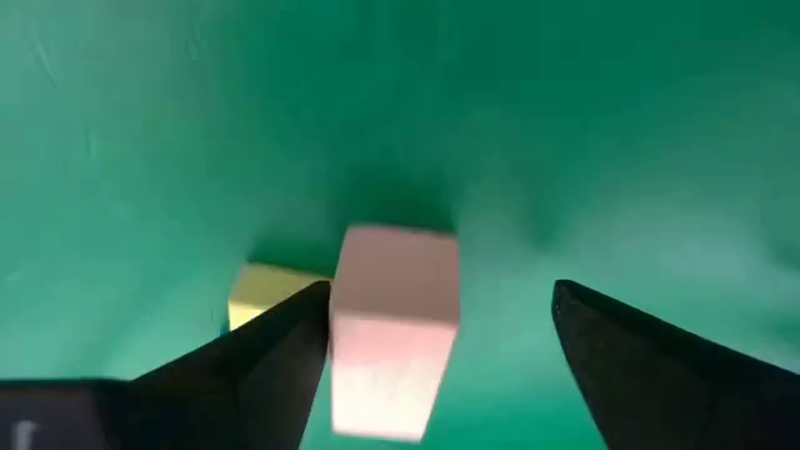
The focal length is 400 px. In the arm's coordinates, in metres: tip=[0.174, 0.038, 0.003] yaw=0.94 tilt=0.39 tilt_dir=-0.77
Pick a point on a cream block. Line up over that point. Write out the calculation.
Cream block: at (389, 330)
Where the gripper would land: (440, 293)
Gap right in the image ≈ -0.013 m
Gap up in the image ≈ 0.014 m (as if seen from straight overhead; perspective puts the point's pixel below the landing spot)
Image right, in the arm's axes = (cos(yaw), sin(yaw)) = (cos(0.94), sin(0.94)) = (0.590, 0.808)
Image up, in the arm's axes = (-sin(yaw), cos(yaw)) = (-0.808, 0.590)
Move = gap right × image right + gap up × image up = -0.013 × (0.590, 0.808) + 0.014 × (-0.808, 0.590) = (-0.019, -0.002) m
Target = tip + move = (0.174, 0.038) + (-0.019, -0.002) = (0.155, 0.036) m
Distance to move = √((-0.019)² + (-0.002)²) = 0.019 m
Lined up before moving (within 0.02 m)? 0.019 < 0.02, so yes
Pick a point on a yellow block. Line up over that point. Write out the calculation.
Yellow block: at (266, 293)
Where the gripper would land: (440, 293)
Gap right in the image ≈ -0.048 m
Gap up in the image ≈ -0.003 m
Image right, in the arm's axes = (cos(yaw), sin(yaw)) = (cos(0.94), sin(0.94)) = (0.590, 0.808)
Image up, in the arm's axes = (-sin(yaw), cos(yaw)) = (-0.808, 0.590)
Move = gap right × image right + gap up × image up = -0.048 × (0.590, 0.808) + (-0.003) × (-0.808, 0.590) = (-0.026, -0.041) m
Target = tip + move = (0.174, 0.038) + (-0.026, -0.041) = (0.148, -0.003) m
Distance to move = √((-0.026)² + (-0.041)²) = 0.049 m
Lined up before moving (within 0.02 m)? 0.049 ≥ 0.02, so no
